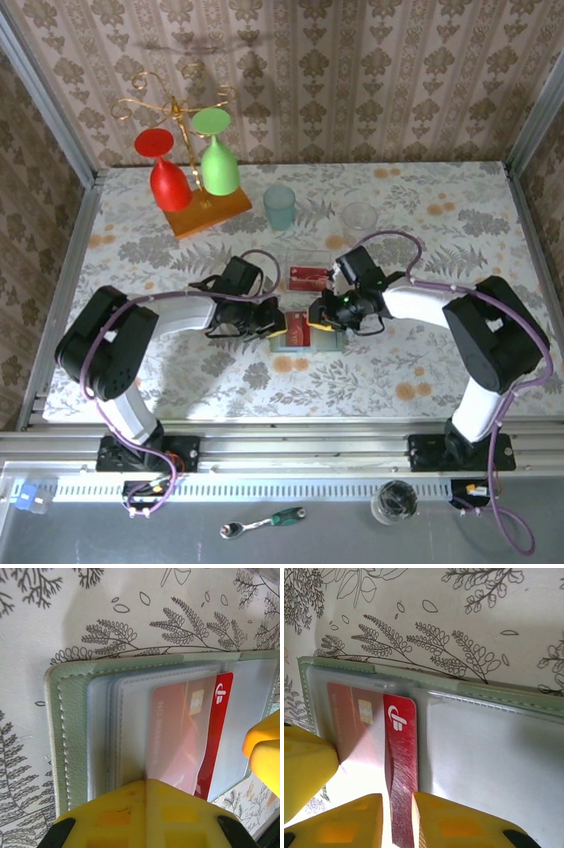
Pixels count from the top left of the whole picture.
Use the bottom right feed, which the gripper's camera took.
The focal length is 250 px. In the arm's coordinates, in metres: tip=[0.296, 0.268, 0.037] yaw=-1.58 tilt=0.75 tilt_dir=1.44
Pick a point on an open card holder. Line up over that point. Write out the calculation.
Open card holder: at (494, 694)
Spot straight below the gripper: (426, 781)
Error right in the picture ≈ 0.023 m
Error up in the picture ≈ 0.042 m
Picture right, in the arm's axes = (cos(yaw), sin(yaw)) = (cos(-1.58), sin(-1.58)) = (-0.009, -1.000)
Picture up, in the arm's axes = (-sin(yaw), cos(yaw)) = (1.000, -0.009)
Move = error right × picture right + error up × picture up = 0.023 × (-0.009, -1.000) + 0.042 × (1.000, -0.009) = (0.042, -0.023) m
New position = tip + move = (0.296, 0.268) + (0.042, -0.023) = (0.338, 0.245) m
Distance to move = √(0.042² + (-0.023)²) = 0.048 m
Lined up to begin with (within 0.02 m)? 0.048 ≥ 0.02, so no
